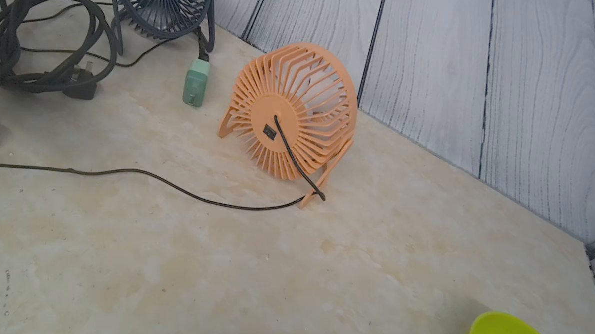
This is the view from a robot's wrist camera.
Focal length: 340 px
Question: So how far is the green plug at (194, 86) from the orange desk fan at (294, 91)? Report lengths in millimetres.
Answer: 139

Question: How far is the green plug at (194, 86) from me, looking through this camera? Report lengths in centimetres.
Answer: 41.6

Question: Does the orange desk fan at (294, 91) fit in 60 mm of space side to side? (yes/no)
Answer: No

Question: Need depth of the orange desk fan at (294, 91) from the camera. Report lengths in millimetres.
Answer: 339

